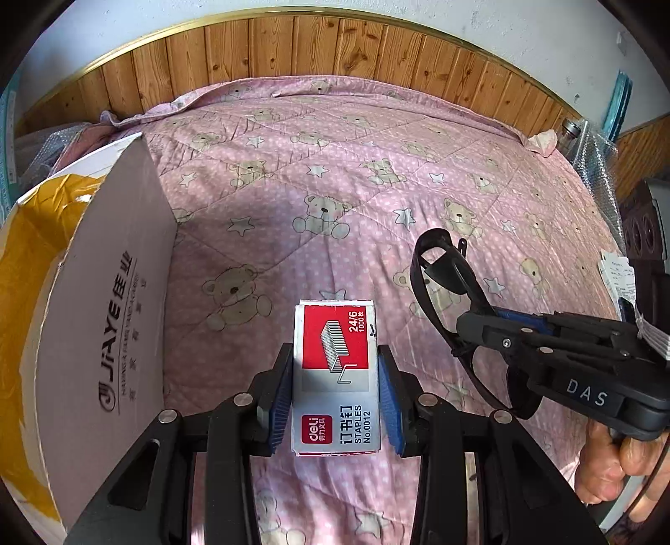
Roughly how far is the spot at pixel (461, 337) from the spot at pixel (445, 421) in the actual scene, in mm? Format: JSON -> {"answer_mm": 96}
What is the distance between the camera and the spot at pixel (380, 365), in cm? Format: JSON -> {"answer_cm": 10.7}
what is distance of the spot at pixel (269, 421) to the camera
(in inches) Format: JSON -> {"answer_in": 2.8}
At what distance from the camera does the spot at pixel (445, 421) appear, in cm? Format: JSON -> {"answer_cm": 6.6}
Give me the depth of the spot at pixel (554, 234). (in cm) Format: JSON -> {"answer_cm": 32.4}
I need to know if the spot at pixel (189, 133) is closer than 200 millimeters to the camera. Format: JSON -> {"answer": false}
